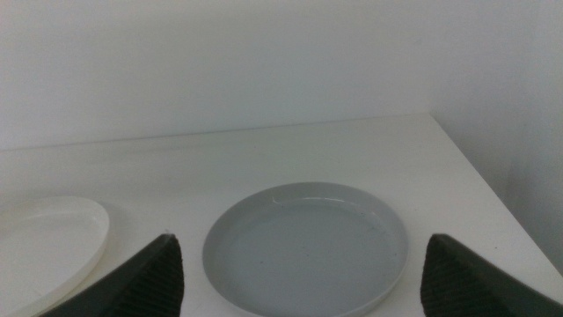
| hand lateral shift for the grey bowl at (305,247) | Right 0.6 inches |
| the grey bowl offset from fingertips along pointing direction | 8.8 inches |
